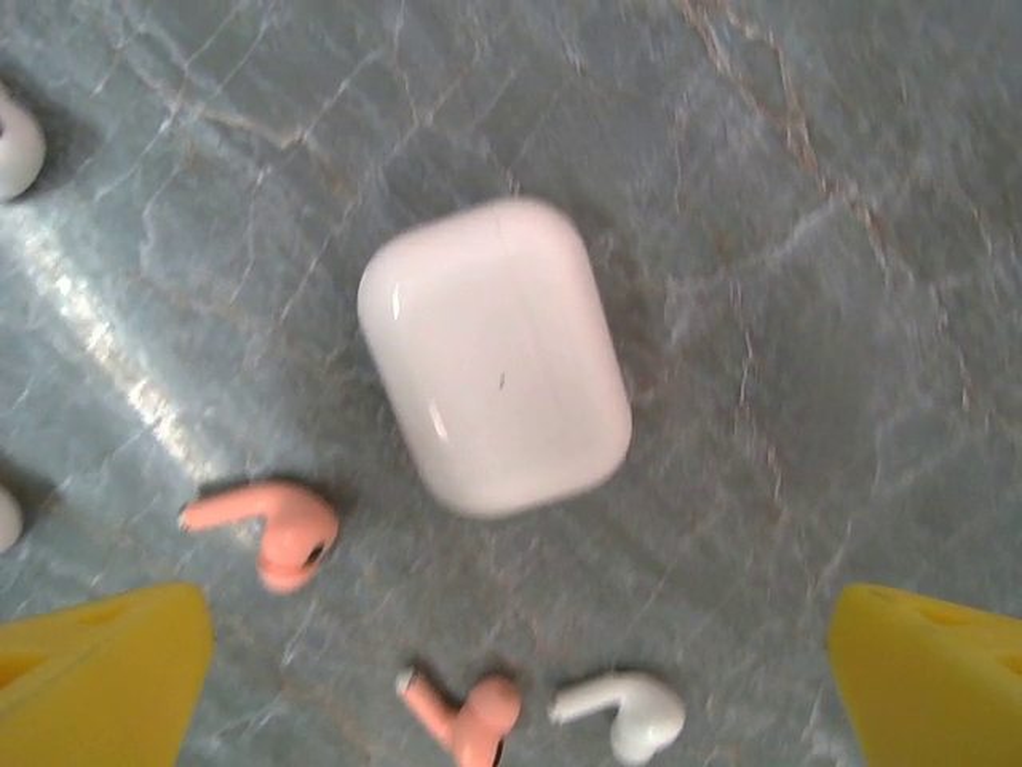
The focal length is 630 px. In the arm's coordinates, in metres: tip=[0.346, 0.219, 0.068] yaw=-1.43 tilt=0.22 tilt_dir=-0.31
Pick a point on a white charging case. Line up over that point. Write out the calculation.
White charging case: at (481, 310)
Going straight down, the gripper lands at: (503, 515)
Offset right in the image ≈ -0.004 m
Offset up in the image ≈ 0.042 m
Image right, in the arm's axes = (cos(yaw), sin(yaw)) = (cos(-1.43), sin(-1.43)) = (0.140, -0.990)
Image up, in the arm's axes = (-sin(yaw), cos(yaw)) = (0.990, 0.140)
Move = offset right × image right + offset up × image up = -0.004 × (0.140, -0.990) + 0.042 × (0.990, 0.140) = (0.041, 0.010) m
Target = tip + move = (0.346, 0.219) + (0.041, 0.010) = (0.387, 0.229) m
Length of the move = √(0.041² + 0.010²) = 0.042 m
Lined up already (within 0.02 m)? 0.042 ≥ 0.02, so no
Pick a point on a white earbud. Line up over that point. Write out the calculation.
White earbud: at (647, 726)
Going straight down, the gripper lands at: (503, 515)
Offset right in the image ≈ 0.036 m
Offset up in the image ≈ -0.063 m
Image right, in the arm's axes = (cos(yaw), sin(yaw)) = (cos(-1.43), sin(-1.43)) = (0.140, -0.990)
Image up, in the arm's axes = (-sin(yaw), cos(yaw)) = (0.990, 0.140)
Move = offset right × image right + offset up × image up = 0.036 × (0.140, -0.990) + (-0.063) × (0.990, 0.140) = (-0.057, -0.044) m
Target = tip + move = (0.346, 0.219) + (-0.057, -0.044) = (0.289, 0.175) m
Length of the move = √((-0.057)² + (-0.044)²) = 0.072 m
Lined up already (within 0.02 m)? 0.072 ≥ 0.02, so no
